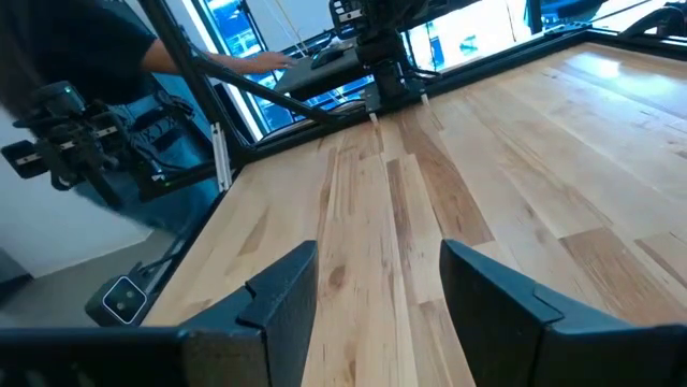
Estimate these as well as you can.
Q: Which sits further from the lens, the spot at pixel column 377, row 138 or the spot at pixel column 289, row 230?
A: The spot at pixel column 377, row 138
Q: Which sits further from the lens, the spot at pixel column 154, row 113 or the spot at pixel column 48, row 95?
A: The spot at pixel column 154, row 113
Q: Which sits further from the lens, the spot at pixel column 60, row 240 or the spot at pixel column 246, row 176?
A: The spot at pixel column 60, row 240
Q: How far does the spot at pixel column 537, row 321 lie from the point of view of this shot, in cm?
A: 6.0 cm
